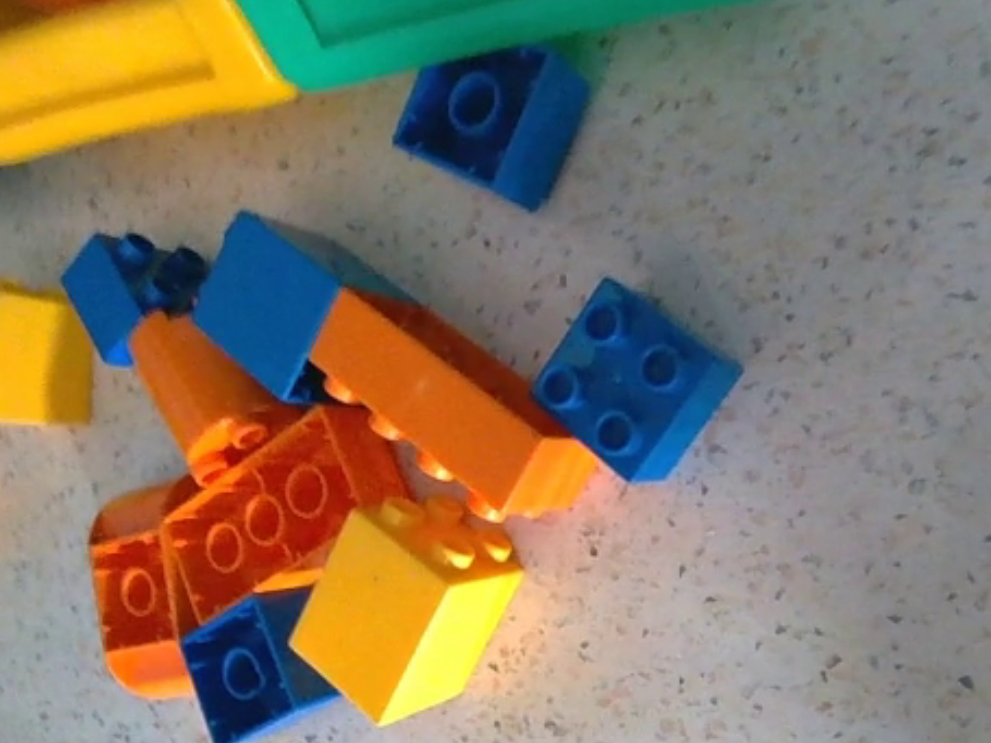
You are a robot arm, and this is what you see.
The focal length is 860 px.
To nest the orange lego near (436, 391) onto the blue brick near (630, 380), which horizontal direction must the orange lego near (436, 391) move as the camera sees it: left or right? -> Right
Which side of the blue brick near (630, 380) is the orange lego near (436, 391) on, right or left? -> Left
